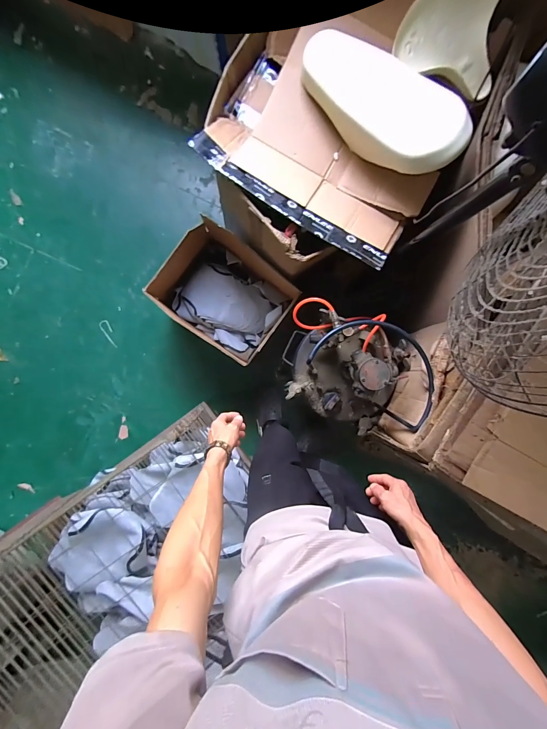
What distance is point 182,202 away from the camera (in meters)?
1.38

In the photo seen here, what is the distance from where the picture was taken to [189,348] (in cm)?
137.7

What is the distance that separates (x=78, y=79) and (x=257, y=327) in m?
1.38

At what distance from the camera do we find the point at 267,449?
0.77m

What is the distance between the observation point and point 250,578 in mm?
416

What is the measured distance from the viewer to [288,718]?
200mm

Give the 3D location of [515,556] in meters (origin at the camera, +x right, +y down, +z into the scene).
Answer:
(1.238, 0.982, 1.558)

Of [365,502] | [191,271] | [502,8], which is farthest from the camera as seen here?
[191,271]

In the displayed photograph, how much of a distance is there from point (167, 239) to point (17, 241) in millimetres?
623

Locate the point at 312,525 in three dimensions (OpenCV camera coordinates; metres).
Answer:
(0.059, 0.247, 0.466)

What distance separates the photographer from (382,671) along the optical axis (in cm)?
23.8

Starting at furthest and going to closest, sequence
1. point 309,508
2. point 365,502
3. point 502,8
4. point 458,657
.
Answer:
point 502,8 > point 365,502 > point 309,508 > point 458,657

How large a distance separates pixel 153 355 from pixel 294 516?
106.8cm

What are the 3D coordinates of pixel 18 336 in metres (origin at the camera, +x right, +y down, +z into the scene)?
(-1.085, -0.118, 1.296)

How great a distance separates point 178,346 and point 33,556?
85.8 cm

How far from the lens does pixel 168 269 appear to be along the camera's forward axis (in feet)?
3.42

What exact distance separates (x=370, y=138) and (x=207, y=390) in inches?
43.39

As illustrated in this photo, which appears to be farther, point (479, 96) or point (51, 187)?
point (51, 187)

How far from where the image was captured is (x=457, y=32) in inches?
29.77

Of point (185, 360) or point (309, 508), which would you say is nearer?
point (309, 508)

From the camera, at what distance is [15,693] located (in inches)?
30.74

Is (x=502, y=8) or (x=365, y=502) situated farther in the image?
(x=502, y=8)

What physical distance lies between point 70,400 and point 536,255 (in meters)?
1.58
